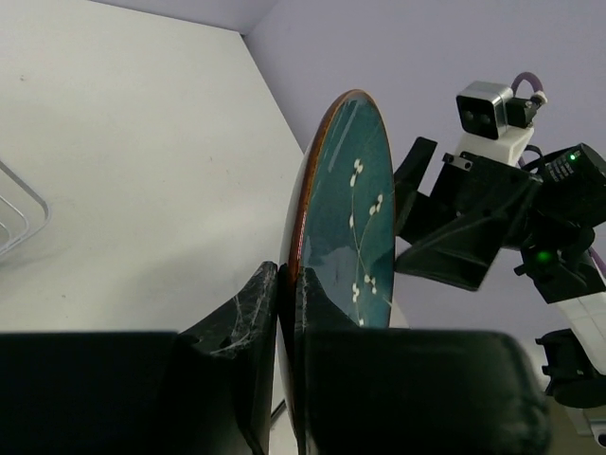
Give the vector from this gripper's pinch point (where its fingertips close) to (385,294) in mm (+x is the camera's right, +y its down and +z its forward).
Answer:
(66, 29, 120)

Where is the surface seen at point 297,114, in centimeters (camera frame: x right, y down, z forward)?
(-1.3, -28.8, 91.7)

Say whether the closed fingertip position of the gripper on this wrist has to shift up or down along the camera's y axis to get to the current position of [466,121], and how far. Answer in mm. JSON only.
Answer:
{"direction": "up", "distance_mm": 116}

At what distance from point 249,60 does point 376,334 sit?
3.102 feet

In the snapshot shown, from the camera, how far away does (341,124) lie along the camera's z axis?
0.585 ft

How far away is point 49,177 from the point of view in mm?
438

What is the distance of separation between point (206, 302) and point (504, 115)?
1.420ft

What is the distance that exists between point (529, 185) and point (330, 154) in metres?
0.19

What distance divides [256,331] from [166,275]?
0.46 meters

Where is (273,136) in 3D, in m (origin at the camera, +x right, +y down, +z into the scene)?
(-0.067, -0.212, 0.830)

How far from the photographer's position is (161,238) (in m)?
0.52

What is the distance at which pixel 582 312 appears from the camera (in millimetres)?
423

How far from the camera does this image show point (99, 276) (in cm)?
44.0

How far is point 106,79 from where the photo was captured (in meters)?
0.55

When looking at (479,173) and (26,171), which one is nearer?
(479,173)

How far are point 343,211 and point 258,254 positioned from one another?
1.523 feet

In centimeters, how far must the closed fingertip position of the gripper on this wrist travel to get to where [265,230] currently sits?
54.7

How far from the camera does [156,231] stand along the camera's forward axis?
0.52 metres

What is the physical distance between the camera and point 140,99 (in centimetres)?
58.7

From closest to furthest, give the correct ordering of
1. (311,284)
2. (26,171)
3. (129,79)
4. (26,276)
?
1. (311,284)
2. (26,276)
3. (26,171)
4. (129,79)

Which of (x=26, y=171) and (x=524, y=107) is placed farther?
(x=26, y=171)

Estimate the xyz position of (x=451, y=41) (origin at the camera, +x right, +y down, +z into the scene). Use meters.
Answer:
(0.285, -0.365, 0.709)

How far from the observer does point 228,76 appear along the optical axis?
789 millimetres

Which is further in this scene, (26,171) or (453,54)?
(453,54)

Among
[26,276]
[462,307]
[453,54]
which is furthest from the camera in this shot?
[462,307]

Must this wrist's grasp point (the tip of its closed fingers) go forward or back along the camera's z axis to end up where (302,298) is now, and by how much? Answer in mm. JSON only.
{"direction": "back", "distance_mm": 46}

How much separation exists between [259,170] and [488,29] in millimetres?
498
